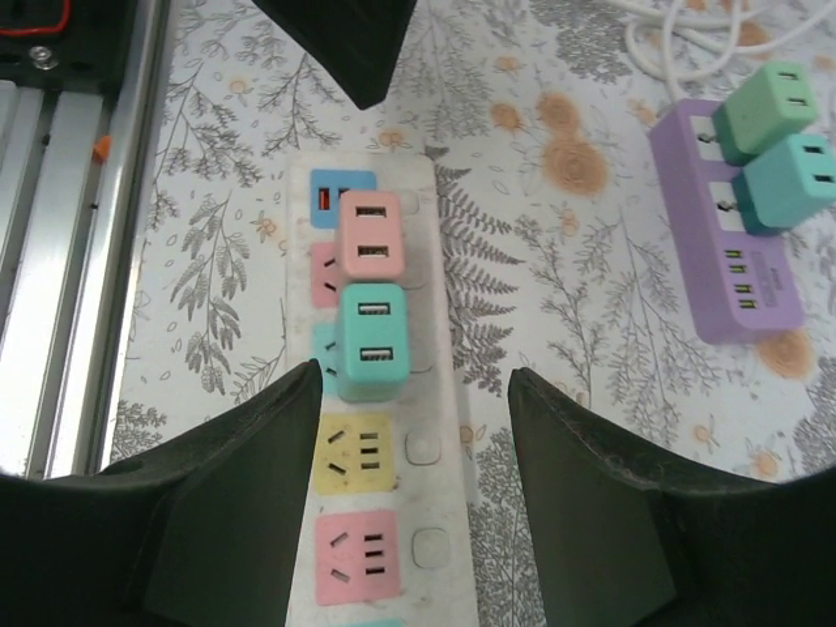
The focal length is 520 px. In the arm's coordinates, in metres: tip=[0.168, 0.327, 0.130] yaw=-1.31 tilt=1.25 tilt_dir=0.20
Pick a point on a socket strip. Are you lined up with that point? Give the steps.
Socket strip: pixel (425, 503)
Going straight down, the gripper lands at: (377, 425)
Offset right in the picture ≈ 0.022 m
Offset up in the picture ≈ -0.033 m
Picture right, in the arm's axes = (cos(yaw), sin(yaw)) = (cos(-1.31), sin(-1.31)) = (0.258, -0.966)
Picture up, in the arm's axes = (-sin(yaw), cos(yaw)) = (0.966, 0.258)
Move = offset right × picture right + offset up × picture up = 0.022 × (0.258, -0.966) + (-0.033) × (0.966, 0.258) = (-0.026, -0.030) m
Goal = tip + move = (0.168, 0.327) + (-0.026, -0.030) = (0.142, 0.297) m
Length of the move = √((-0.026)² + (-0.030)²) = 0.040 m
Lined up (within 0.02 m)? 0.040 ≥ 0.02, so no
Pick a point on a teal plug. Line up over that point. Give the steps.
Teal plug: pixel (788, 183)
Going straight down, the gripper lands at: (377, 425)
Offset right in the picture ≈ 0.213 m
Offset up in the picture ≈ 0.131 m
Picture right, in the arm's axes = (cos(yaw), sin(yaw)) = (cos(-1.31), sin(-1.31)) = (0.258, -0.966)
Picture up, in the arm's axes = (-sin(yaw), cos(yaw)) = (0.966, 0.258)
Move = offset right × picture right + offset up × picture up = 0.213 × (0.258, -0.966) + 0.131 × (0.966, 0.258) = (0.181, -0.172) m
Goal = tip + move = (0.168, 0.327) + (0.181, -0.172) = (0.349, 0.155) m
Length of the move = √(0.181² + (-0.172)²) = 0.250 m
Lined up already (within 0.02 m)? 0.250 ≥ 0.02, so no
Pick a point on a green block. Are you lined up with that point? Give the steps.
Green block: pixel (771, 107)
Going straight down, the gripper lands at: (377, 425)
Offset right in the picture ≈ 0.209 m
Offset up in the picture ≈ 0.176 m
Picture right, in the arm's axes = (cos(yaw), sin(yaw)) = (cos(-1.31), sin(-1.31)) = (0.258, -0.966)
Picture up, in the arm's axes = (-sin(yaw), cos(yaw)) = (0.966, 0.258)
Move = offset right × picture right + offset up × picture up = 0.209 × (0.258, -0.966) + 0.176 × (0.966, 0.258) = (0.224, -0.156) m
Goal = tip + move = (0.168, 0.327) + (0.224, -0.156) = (0.392, 0.171) m
Length of the move = √(0.224² + (-0.156)²) = 0.273 m
Lined up (within 0.02 m)? 0.273 ≥ 0.02, so no
